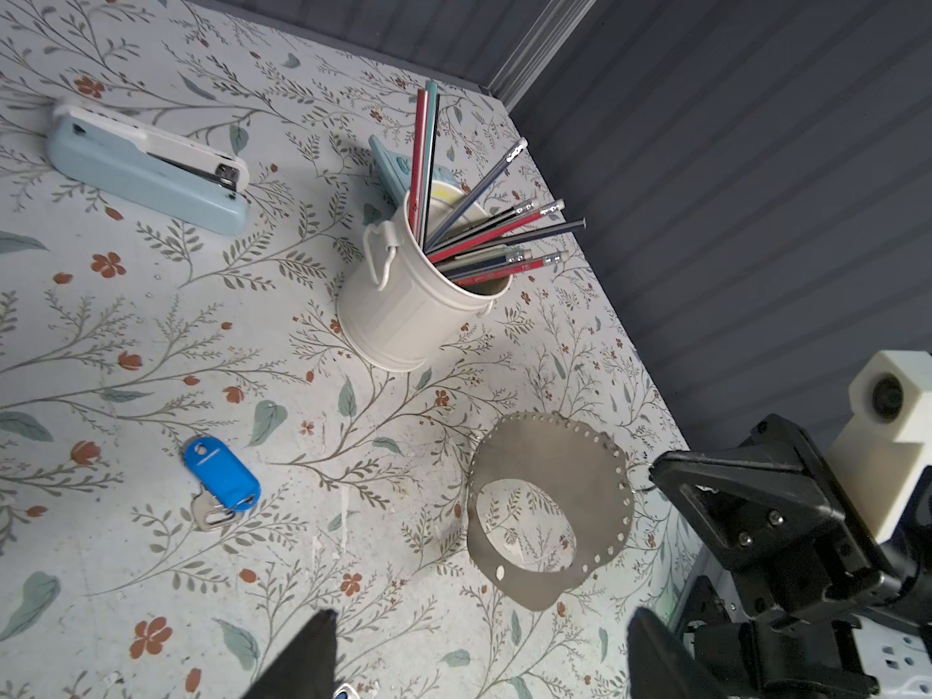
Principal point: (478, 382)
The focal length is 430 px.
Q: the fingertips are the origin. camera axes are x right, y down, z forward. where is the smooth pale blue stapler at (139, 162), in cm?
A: (-21.1, -18.1, 17.5)
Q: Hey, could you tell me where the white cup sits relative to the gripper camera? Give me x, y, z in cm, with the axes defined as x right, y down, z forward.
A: (-5.3, -5.2, 30.6)
